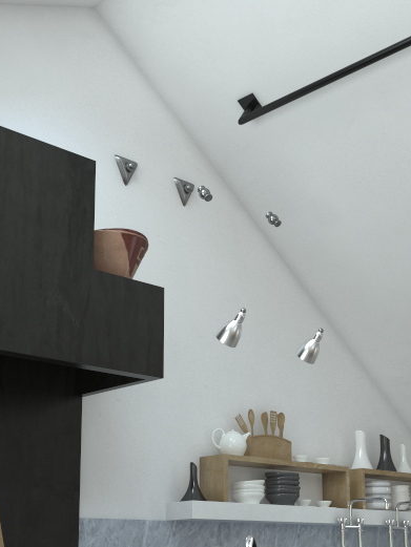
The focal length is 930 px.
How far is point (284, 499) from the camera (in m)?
5.490
